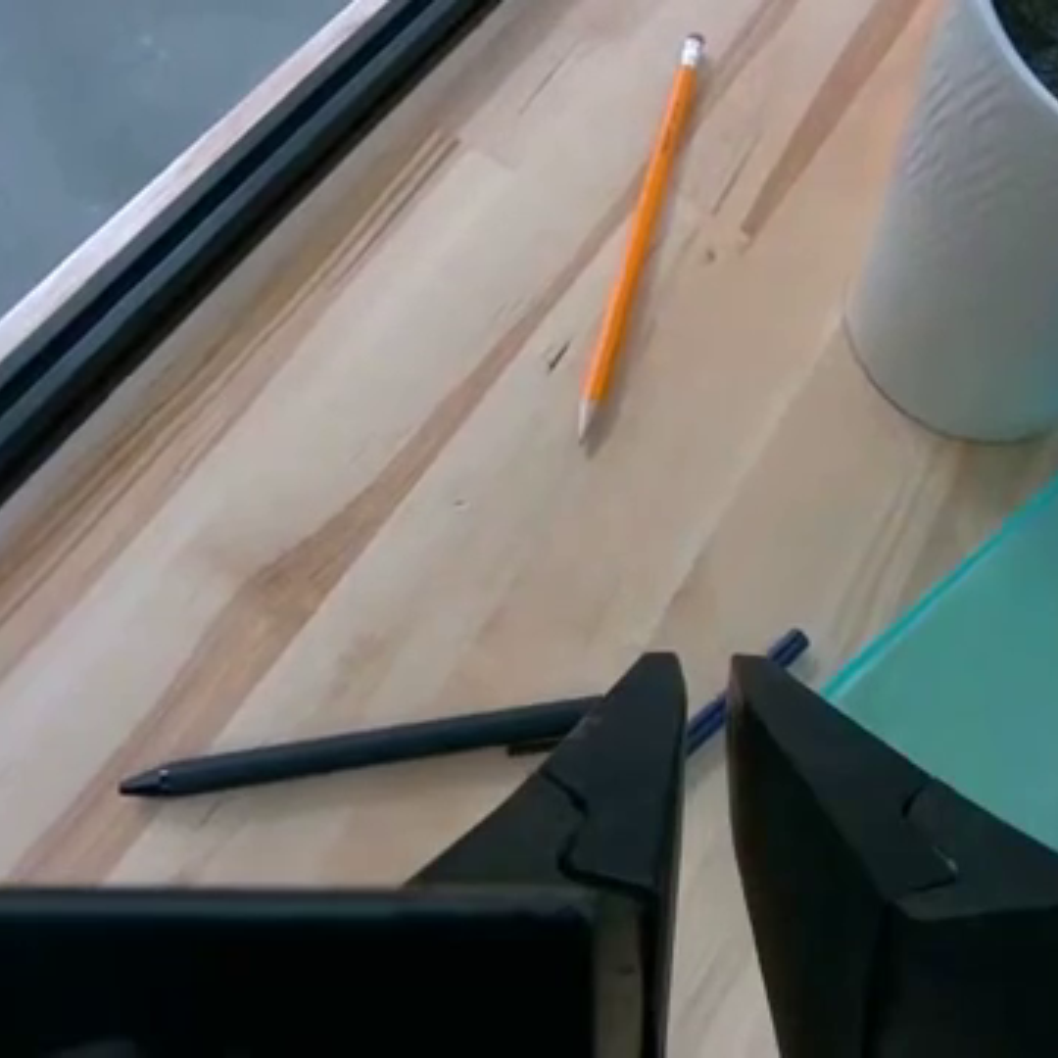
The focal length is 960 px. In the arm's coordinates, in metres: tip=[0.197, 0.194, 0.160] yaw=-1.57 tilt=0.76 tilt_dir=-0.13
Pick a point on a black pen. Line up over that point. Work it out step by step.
Black pen: pixel (365, 747)
Going straight down, the gripper lands at: (594, 845)
Offset right in the image ≈ -0.064 m
Offset up in the image ≈ 0.025 m
Image right, in the arm's axes = (cos(yaw), sin(yaw)) = (cos(-1.57), sin(-1.57)) = (0.001, -1.000)
Image up, in the arm's axes = (-sin(yaw), cos(yaw)) = (1.000, 0.001)
Move = offset right · image right + offset up · image up = -0.064 · (0.001, -1.000) + 0.025 · (1.000, 0.001) = (0.025, 0.064) m
Target = tip + move = (0.197, 0.194) + (0.025, 0.064) = (0.222, 0.258) m
Distance to move = √(0.025² + 0.064²) = 0.069 m
Lined up before moving (within 0.02 m)? 0.069 ≥ 0.02, so no
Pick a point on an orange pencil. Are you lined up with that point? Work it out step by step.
Orange pencil: pixel (642, 236)
Going straight down, the gripper lands at: (594, 845)
Offset right in the image ≈ 0.013 m
Offset up in the image ≈ 0.206 m
Image right, in the arm's axes = (cos(yaw), sin(yaw)) = (cos(-1.57), sin(-1.57)) = (0.001, -1.000)
Image up, in the arm's axes = (-sin(yaw), cos(yaw)) = (1.000, 0.001)
Move = offset right · image right + offset up · image up = 0.013 · (0.001, -1.000) + 0.206 · (1.000, 0.001) = (0.206, -0.013) m
Target = tip + move = (0.197, 0.194) + (0.206, -0.013) = (0.403, 0.181) m
Distance to move = √(0.206² + (-0.013)²) = 0.206 m
Lined up (within 0.02 m)? 0.206 ≥ 0.02, so no
